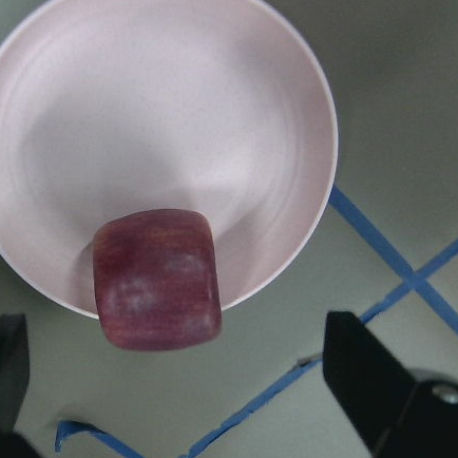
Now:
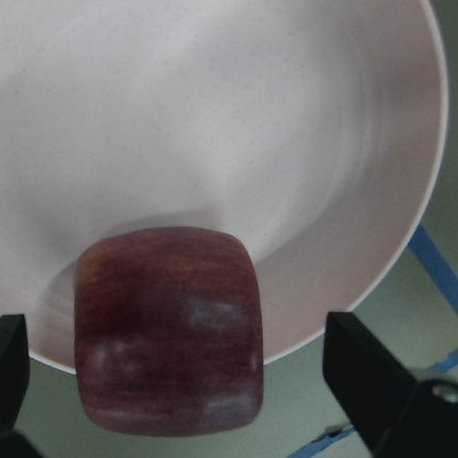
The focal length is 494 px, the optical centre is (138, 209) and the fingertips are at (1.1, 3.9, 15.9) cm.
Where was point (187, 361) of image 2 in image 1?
[165, 293]
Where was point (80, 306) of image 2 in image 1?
[96, 264]
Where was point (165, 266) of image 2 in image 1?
[148, 234]
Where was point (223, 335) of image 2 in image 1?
[187, 274]
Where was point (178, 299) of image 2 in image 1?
[157, 254]
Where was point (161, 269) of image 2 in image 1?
[146, 236]
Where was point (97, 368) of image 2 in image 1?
[110, 302]
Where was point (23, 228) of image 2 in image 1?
[56, 219]
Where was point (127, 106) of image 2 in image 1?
[119, 129]
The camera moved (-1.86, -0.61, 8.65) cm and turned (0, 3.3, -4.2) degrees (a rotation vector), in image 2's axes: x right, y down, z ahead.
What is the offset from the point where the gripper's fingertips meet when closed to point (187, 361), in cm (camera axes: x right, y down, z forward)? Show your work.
Same point in image 1: (165, 293)
Lens distortion: small
Without the rotation = (165, 293) rotated by (0, -3.3, 4.2) degrees = (130, 294)
Disparity in y = 294 - 361 = -67 px
Pixels from centre = 294 - 209 = 85 px
Depth = (focal length × move down - pixels from centre × move ahead) / disparity = (494 × (-0.61) - 85 × 8.65) / (-67) = (-301.34 - 735.25) / (-67) = -1036.59 / (-67) = 15.5 cm
Right of the camera = (x - centre x) × depth / focal length = (187 - 138) × 15.5 / 494 = 1.5 cm
Down from the camera = (y - centre y) × depth / focal length = (361 - 209) × 15.5 / 494 = 4.8 cm
Offset = (right, down, depth) - fingertips = (1.5, 4.8, 15.5) - (1.1, 3.9, 15.9) = (0.4, 0.9, -0.4) cm
Between the fingers? yes
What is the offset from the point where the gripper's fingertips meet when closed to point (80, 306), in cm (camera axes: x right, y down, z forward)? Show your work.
Same point in image 1: (96, 264)
Lens distortion: small
Without the rotation = (96, 264) rotated by (0, -3.3, 4.2) degrees = (63, 260)
Disparity in y = 260 - 306 = -46 px
Pixels from centre = 260 - 209 = 51 px
Depth = (focal length × move down - pixels from centre × move ahead) / disparity = (494 × (-0.61) - 51 × 8.65) / (-46) = (-301.34 - 441.15) / (-46) = -742.49 / (-46) = 16.1 cm
Right of the camera = (x - centre x) × depth / focal length = (80 - 138) × 16.1 / 494 = -1.9 cm
Down from the camera = (y - centre y) × depth / focal length = (306 - 209) × 16.1 / 494 = 3.2 cm
Offset = (right, down, depth) - fingertips = (-1.9, 3.2, 16.1) - (1.1, 3.9, 15.9) = (-3.0, -0.7, 0.2) cm
Between the fingers? maybe
